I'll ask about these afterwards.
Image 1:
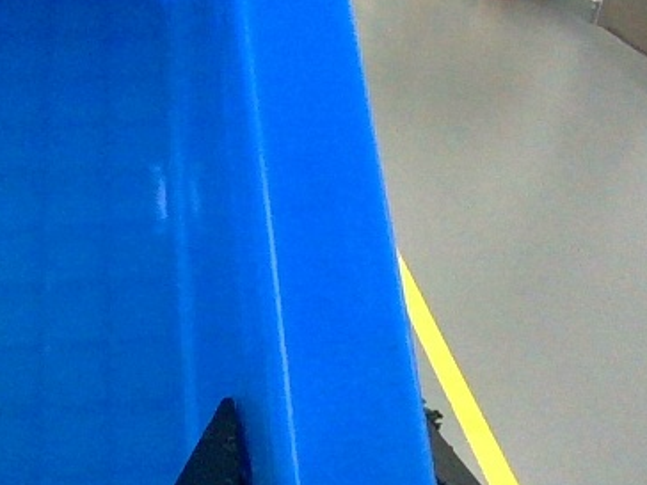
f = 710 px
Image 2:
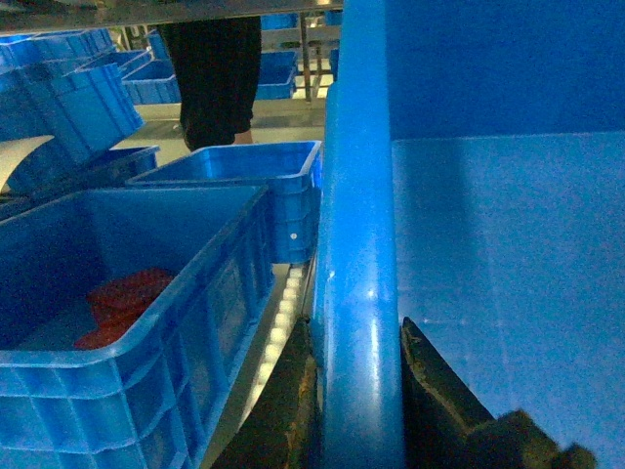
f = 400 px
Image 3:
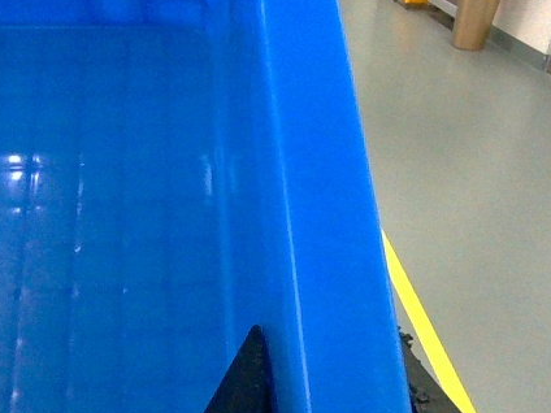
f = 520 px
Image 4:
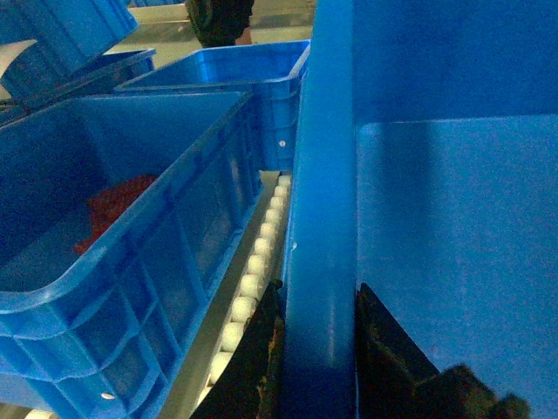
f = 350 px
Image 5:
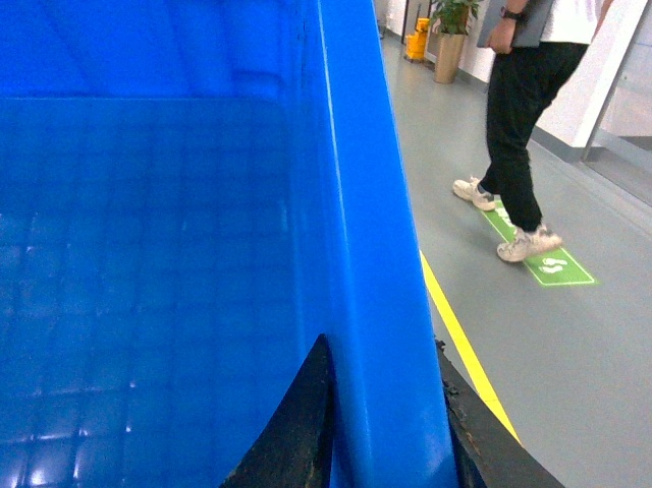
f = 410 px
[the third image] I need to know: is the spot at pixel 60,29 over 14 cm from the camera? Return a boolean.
true

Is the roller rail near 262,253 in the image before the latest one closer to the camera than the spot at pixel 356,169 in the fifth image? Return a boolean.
false

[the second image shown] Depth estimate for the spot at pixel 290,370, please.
7.8 cm

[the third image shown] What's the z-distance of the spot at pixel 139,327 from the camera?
21.6 cm

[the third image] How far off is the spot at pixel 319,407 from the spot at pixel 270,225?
3.1 cm

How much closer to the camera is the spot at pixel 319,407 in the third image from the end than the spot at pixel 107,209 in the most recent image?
17.6 cm

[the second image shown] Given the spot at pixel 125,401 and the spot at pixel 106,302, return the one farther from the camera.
the spot at pixel 106,302

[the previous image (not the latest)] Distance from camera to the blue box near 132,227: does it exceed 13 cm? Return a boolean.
true

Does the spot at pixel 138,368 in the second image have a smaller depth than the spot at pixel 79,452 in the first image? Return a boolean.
false

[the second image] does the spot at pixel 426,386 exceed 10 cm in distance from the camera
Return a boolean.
false

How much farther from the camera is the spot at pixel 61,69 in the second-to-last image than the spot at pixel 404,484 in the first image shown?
60.7 cm

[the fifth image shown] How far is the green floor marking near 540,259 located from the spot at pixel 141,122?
194.7 cm

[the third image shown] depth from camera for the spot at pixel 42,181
24.2 cm

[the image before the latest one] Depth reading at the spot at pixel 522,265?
22.7 cm

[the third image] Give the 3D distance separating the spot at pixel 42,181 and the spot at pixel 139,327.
8.5 cm

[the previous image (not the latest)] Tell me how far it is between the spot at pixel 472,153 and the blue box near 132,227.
25.8 cm

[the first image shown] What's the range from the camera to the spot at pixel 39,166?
24.0 cm

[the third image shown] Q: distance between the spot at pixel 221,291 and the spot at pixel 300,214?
15.9 cm

